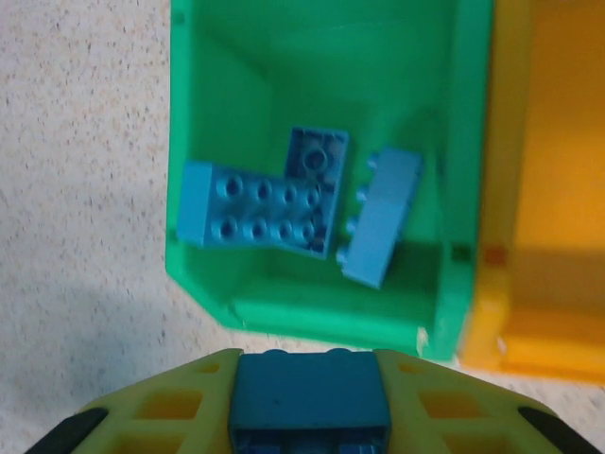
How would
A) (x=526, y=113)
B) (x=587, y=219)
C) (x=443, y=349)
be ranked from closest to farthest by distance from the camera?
(x=526, y=113) → (x=443, y=349) → (x=587, y=219)

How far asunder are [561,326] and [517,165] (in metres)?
0.089

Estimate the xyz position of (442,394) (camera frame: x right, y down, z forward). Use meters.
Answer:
(0.026, 0.031, 0.070)

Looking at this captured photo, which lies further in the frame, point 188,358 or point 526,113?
point 188,358

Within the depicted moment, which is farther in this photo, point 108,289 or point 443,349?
point 108,289

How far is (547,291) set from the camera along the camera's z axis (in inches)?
6.91

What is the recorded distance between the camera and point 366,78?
0.660ft

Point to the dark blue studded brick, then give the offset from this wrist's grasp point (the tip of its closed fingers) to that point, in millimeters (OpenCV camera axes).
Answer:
(310, 402), offset (0, -2, -24)

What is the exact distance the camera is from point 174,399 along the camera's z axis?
7.1cm

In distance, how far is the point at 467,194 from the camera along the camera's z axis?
118 millimetres

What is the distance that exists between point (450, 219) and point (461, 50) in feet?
0.178

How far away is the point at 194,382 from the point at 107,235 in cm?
23.5

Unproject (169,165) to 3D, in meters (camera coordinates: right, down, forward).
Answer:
(-0.056, -0.027, 0.155)

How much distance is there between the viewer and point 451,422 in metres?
0.058

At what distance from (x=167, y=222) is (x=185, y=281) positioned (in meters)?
0.027

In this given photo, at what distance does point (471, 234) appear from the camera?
4.65 inches

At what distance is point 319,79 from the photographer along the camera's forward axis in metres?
0.210

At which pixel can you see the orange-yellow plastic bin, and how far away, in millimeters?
(553, 189), 173 millimeters

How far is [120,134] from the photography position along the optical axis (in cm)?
26.2
